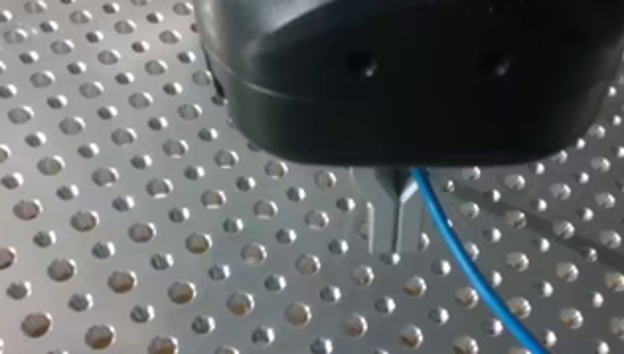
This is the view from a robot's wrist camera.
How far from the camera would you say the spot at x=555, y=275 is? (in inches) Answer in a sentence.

The camera sees the spot at x=555, y=275 at a depth of 8.9 inches.

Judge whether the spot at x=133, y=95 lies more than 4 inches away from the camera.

Yes.

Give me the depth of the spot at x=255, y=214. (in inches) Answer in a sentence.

The spot at x=255, y=214 is at a depth of 9.1 inches.

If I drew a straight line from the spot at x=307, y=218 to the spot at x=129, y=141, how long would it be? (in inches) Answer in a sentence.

Measured point to point, the spot at x=307, y=218 and the spot at x=129, y=141 are 3.1 inches apart.

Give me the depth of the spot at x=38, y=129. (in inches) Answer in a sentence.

The camera sees the spot at x=38, y=129 at a depth of 9.4 inches.

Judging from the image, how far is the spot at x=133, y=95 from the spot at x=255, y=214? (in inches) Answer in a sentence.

The distance of the spot at x=133, y=95 from the spot at x=255, y=214 is about 2.9 inches.

